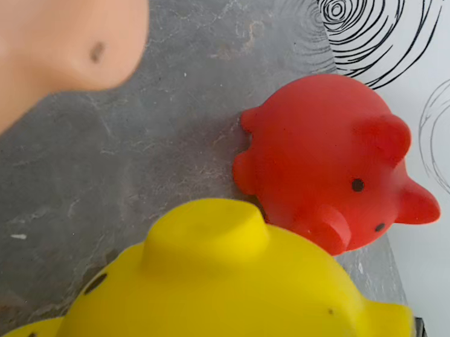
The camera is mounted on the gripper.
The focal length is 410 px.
> Let me know whether the red piggy bank exceeds 13 centimeters in width. (yes/no)
No.
